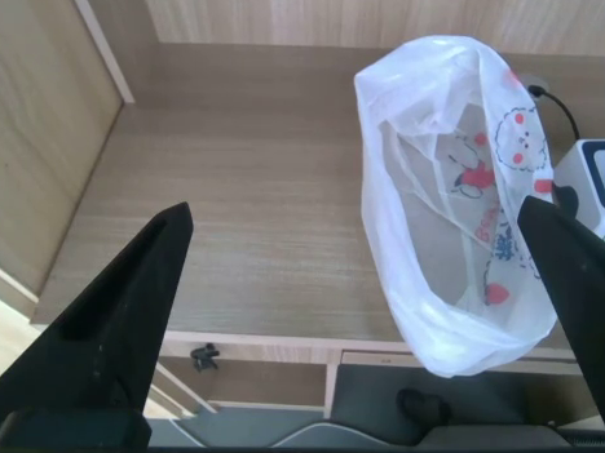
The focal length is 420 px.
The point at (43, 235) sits 0.436 meters from the camera.
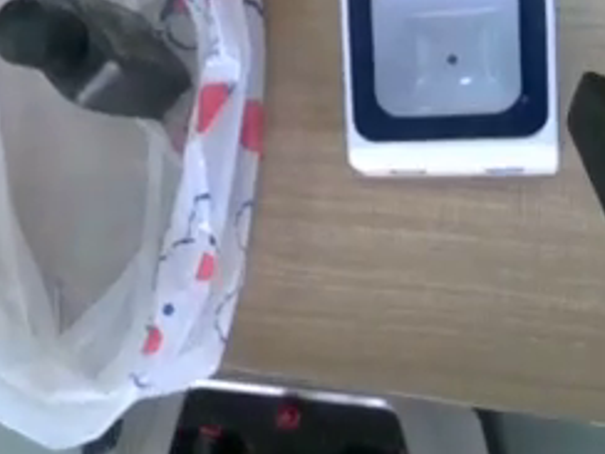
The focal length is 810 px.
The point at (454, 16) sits 0.357 meters from the camera.
